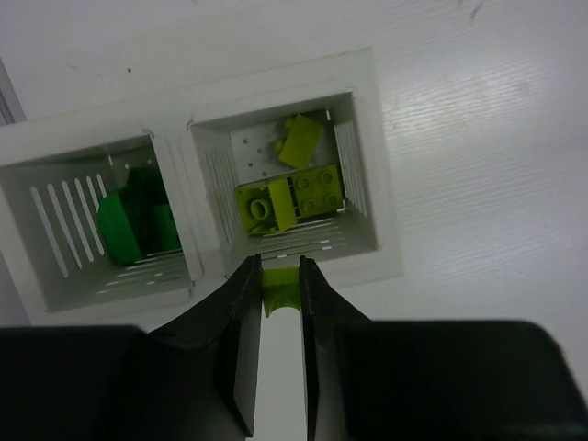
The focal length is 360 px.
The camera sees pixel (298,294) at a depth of 5.3 in.
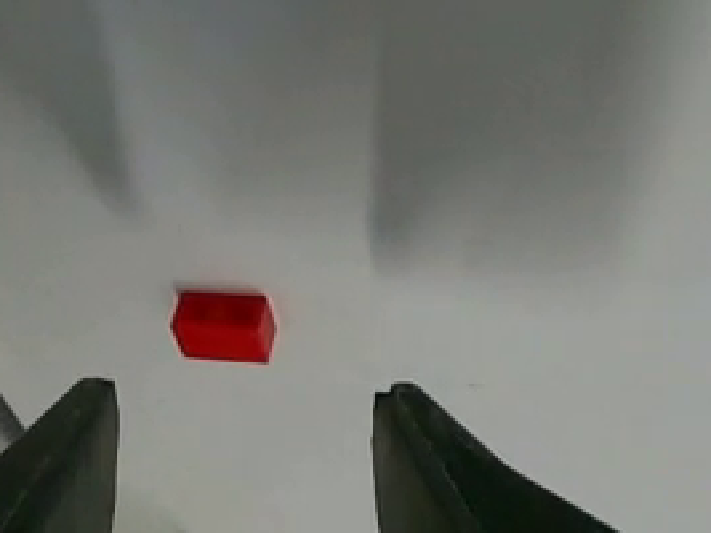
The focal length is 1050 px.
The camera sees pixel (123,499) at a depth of 10.1 in.
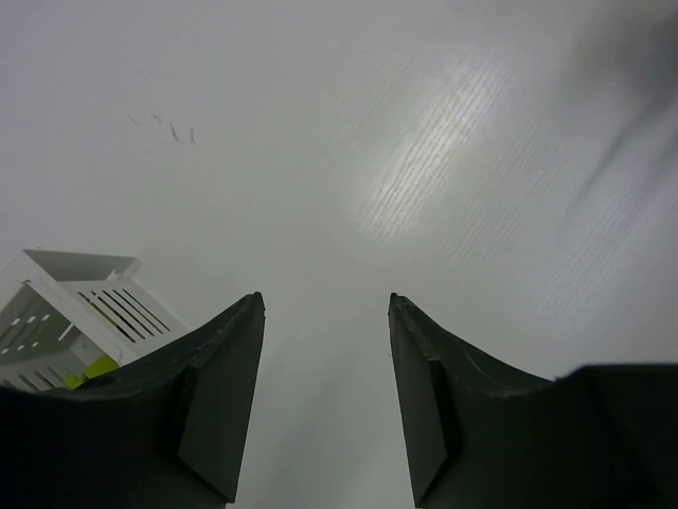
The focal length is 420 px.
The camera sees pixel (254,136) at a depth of 14.5 in.
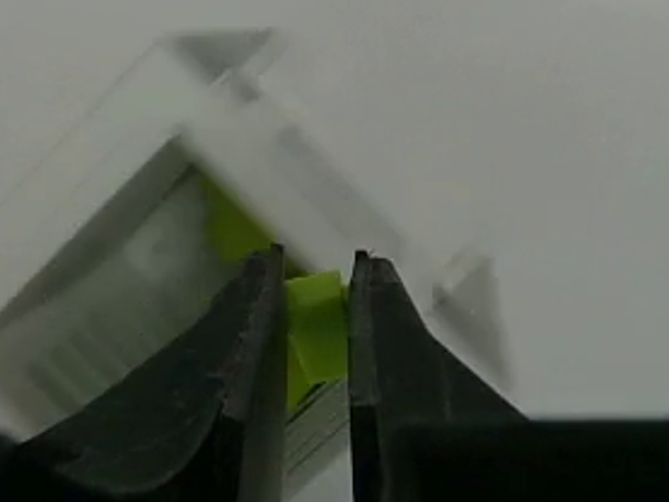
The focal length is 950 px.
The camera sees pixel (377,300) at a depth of 4.9 in.
